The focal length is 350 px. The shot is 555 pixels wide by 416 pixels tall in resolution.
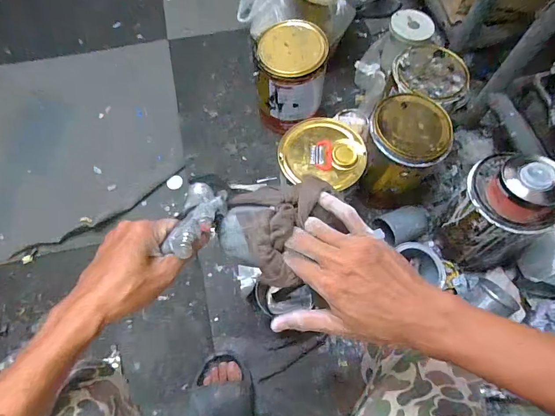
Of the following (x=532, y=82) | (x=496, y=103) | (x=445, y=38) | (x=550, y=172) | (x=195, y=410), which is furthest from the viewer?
(x=445, y=38)

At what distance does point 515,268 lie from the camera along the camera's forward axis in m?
0.756

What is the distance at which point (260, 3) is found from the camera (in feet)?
3.209

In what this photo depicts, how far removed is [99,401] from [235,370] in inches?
15.11

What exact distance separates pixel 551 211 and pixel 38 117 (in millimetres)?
1134

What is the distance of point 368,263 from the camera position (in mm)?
314

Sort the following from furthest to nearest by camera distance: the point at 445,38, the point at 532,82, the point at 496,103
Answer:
the point at 445,38
the point at 496,103
the point at 532,82

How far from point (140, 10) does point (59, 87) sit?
0.383 metres

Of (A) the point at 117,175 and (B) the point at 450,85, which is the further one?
(A) the point at 117,175

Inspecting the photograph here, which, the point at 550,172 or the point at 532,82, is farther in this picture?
the point at 532,82

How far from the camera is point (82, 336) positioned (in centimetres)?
28.4

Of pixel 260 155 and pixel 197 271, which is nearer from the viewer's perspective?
pixel 197 271

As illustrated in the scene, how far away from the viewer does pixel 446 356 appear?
11.44 inches

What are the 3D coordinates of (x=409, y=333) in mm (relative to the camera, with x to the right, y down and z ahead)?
(113, 108, 302)

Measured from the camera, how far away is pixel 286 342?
69.9cm

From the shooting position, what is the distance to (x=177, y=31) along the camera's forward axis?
104.7 centimetres

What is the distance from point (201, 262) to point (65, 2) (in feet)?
3.428

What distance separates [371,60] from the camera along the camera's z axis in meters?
1.023

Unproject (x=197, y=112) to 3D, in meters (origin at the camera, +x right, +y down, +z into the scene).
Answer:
(-0.216, -0.259, 0.952)

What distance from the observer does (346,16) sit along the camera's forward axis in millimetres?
859

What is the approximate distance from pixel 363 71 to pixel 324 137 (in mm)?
466

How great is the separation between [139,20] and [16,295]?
85.9cm

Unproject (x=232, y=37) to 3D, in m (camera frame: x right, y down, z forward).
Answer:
(-0.132, -0.504, 1.038)
